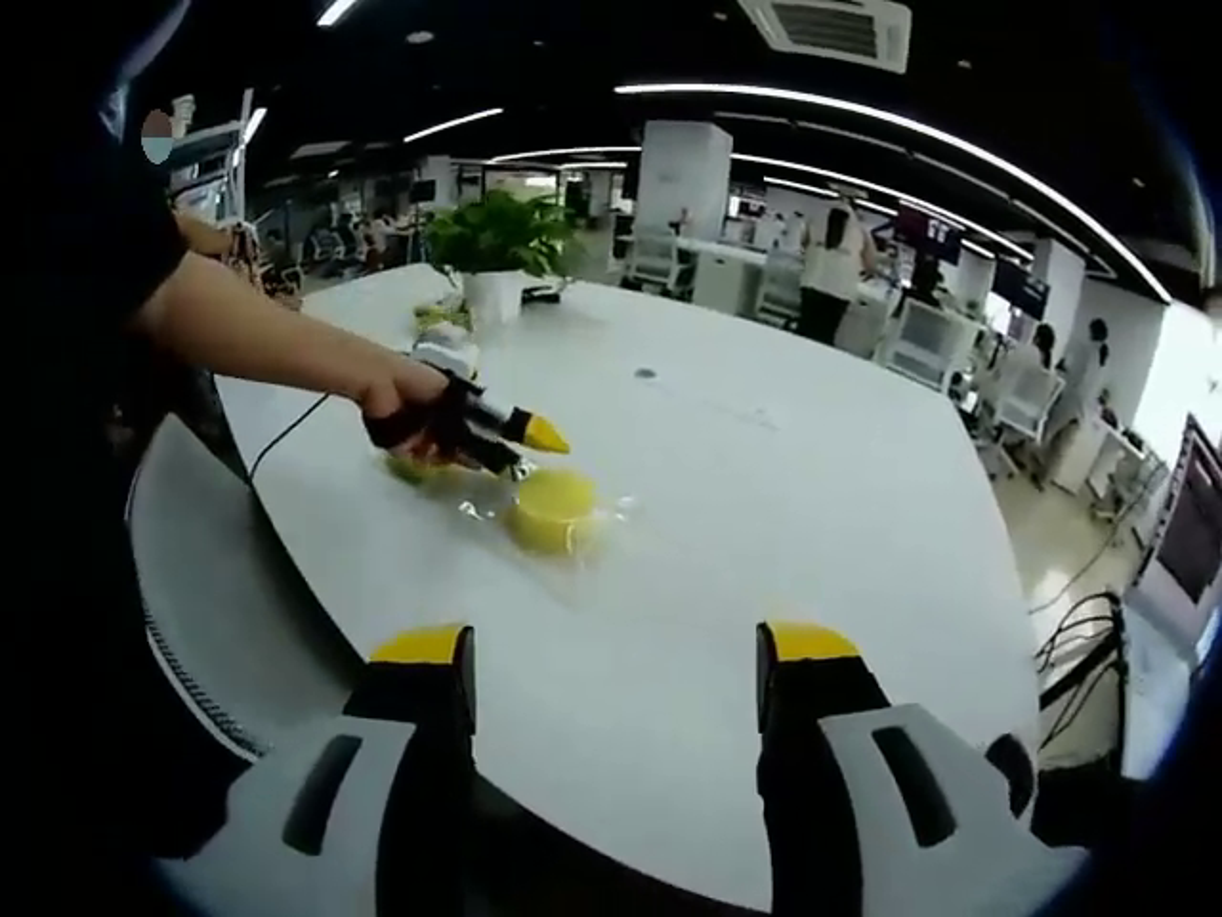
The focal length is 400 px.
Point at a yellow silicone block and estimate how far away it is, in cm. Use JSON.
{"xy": [548, 516], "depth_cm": 34.3}
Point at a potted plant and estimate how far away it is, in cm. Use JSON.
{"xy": [493, 239], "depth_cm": 73.5}
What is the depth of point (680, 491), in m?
0.444
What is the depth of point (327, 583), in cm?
29.1
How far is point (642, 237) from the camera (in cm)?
324.3
